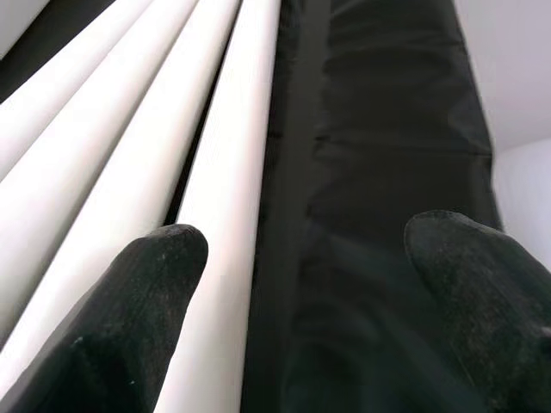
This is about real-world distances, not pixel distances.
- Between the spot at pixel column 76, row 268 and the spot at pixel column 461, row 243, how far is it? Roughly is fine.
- Approximately 5 inches.
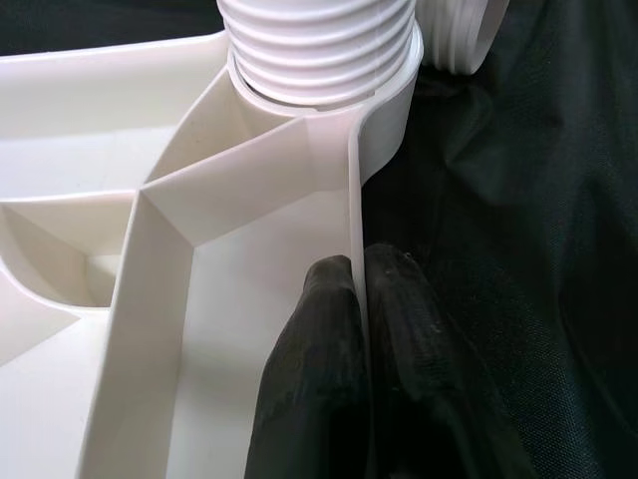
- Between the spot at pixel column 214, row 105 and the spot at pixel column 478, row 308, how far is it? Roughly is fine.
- Approximately 4 inches.
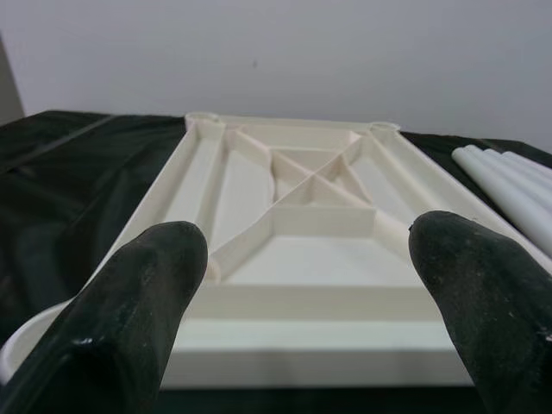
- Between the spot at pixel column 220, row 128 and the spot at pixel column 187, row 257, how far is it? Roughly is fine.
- Approximately 19 inches.
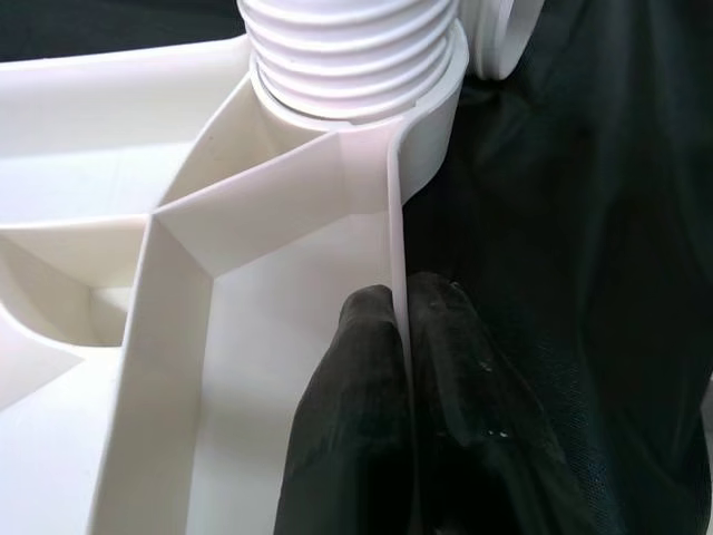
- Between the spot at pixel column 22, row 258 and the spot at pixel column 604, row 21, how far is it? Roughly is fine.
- Approximately 8 inches.
